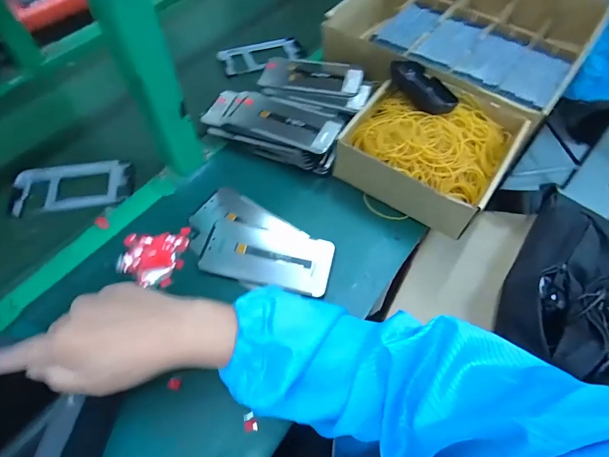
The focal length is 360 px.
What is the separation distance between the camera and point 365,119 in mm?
484

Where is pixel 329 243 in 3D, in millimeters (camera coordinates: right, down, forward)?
(32, 18, 451)

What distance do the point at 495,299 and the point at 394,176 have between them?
211 millimetres

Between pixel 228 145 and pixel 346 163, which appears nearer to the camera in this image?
pixel 346 163

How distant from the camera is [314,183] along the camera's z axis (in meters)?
0.523

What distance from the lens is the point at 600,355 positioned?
0.371 meters

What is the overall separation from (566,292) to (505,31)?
42.5 cm

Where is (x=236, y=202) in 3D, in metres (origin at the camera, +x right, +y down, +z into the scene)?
(-0.093, -0.036, 0.490)

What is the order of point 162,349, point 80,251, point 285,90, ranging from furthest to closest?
point 285,90, point 80,251, point 162,349

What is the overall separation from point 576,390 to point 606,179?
1882 mm

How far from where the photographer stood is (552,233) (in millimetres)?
468

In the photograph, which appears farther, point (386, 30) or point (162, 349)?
point (386, 30)

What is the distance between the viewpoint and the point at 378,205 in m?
0.491

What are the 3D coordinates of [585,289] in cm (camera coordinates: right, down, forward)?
(32.8, 7.1, 42.2)

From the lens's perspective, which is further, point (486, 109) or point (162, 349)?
point (486, 109)

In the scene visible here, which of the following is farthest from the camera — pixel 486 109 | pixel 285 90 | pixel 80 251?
pixel 285 90

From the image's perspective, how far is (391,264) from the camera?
44.5 centimetres

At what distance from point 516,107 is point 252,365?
18.41 inches

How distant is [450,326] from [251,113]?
1.271 feet

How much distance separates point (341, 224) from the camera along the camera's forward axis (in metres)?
0.477

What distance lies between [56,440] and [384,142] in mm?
442

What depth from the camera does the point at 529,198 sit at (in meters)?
0.522

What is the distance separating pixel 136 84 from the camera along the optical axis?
0.380 meters
